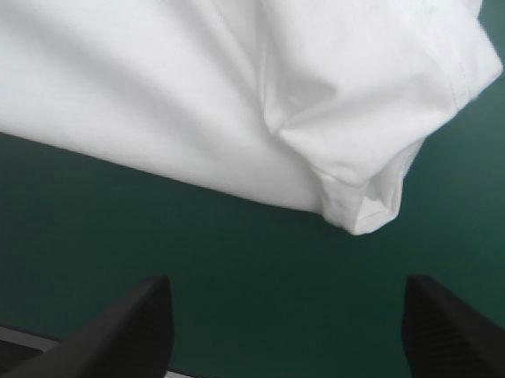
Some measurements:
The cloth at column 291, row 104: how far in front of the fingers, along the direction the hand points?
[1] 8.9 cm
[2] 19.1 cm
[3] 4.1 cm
[3] 4.1 cm
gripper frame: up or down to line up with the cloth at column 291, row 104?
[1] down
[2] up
[2] up
